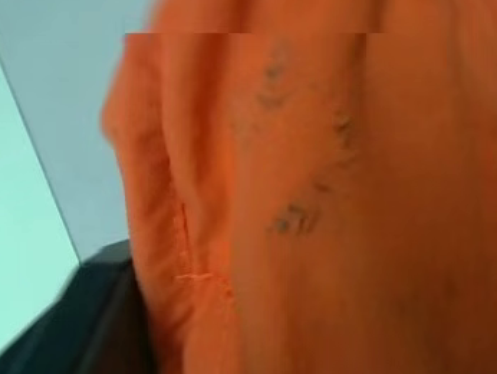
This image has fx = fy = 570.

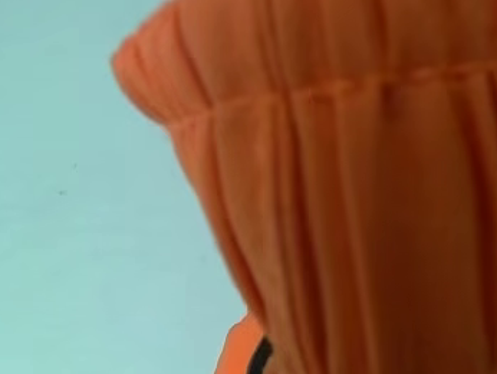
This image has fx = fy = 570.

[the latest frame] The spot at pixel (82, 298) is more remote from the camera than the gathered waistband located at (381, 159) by 21.5 centimeters.
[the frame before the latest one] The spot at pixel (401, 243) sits 7.9 centimeters from the camera.
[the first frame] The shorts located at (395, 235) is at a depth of 7.9 centimeters.
